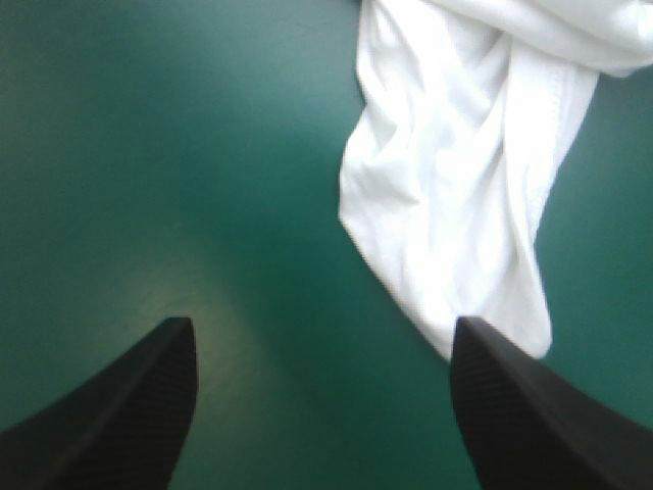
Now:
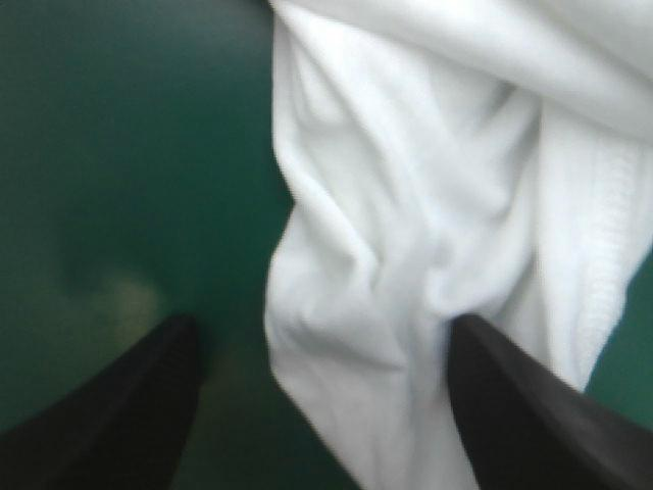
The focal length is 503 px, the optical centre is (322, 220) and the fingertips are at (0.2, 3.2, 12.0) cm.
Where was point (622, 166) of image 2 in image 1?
[555, 78]
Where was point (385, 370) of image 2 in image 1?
[410, 203]
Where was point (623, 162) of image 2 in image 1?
[556, 76]
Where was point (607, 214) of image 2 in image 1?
[547, 108]
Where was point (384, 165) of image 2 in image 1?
[418, 67]
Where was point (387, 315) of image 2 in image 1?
[413, 162]
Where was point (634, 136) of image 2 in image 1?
[562, 58]
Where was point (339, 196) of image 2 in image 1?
[391, 93]
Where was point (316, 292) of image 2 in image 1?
[374, 151]
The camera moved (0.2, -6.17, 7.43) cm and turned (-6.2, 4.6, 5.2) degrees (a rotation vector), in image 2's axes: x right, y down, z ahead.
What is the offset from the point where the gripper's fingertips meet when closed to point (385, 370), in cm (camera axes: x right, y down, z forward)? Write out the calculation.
Same point in image 1: (410, 203)
Lens distortion: small
Corrected for the turn = (410, 203) rotated by (6.2, -4.6, -5.2) degrees = (365, 142)
Shift in y = 142 - 370 = -228 px
Pixels from centre = 142 - 220 = -78 px
Depth = (focal length × move down - pixels from centre × move ahead) / shift = (503 × (-6.17) - (-78) × 7.43) / (-228) = (-3103.51 - (-579.54)) / (-228) = -2523.97 / (-228) = 11.1 cm
Right of the camera = (x - centre x) × depth / focal length = (385 - 322) × 11.1 / 503 = 1.4 cm
Down from the camera = (y - centre y) × depth / focal length = (370 - 220) × 11.1 / 503 = 3.3 cm
Offset = (right, down, depth) - fingertips = (1.4, 3.3, 11.1) - (0.2, 3.2, 12.0) = (1.2, 0.1, -0.9) cm
Would closing now pinch that exact spot? yes
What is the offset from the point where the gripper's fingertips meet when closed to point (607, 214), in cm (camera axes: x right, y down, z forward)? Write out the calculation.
Same point in image 1: (547, 108)
Lens distortion: small
Corrected for the turn = (547, 108) rotated by (6.2, -4.6, -5.2) degrees = (493, 35)
Shift in y = 35 - 214 = -179 px
Pixels from centre = 35 - 220 = -185 px
Depth = (focal length × move down - pixels from centre × move ahead) / shift = (503 × (-6.17) - (-185) × 7.43) / (-179) = (-3103.51 - (-1374.55)) / (-179) = -1728.96 / (-179) = 9.7 cm
Right of the camera = (x - centre x) × depth / focal length = (607 - 322) × 9.7 / 503 = 5.5 cm
Down from the camera = (y - centre y) × depth / focal length = (214 - 220) × 9.7 / 503 = -0.1 cm
Offset = (right, down, depth) - fingertips = (5.5, -0.1, 9.7) - (0.2, 3.2, 12.0) = (5.3, -3.3, -2.3) cm
Would closing now pinch that exact spot? no
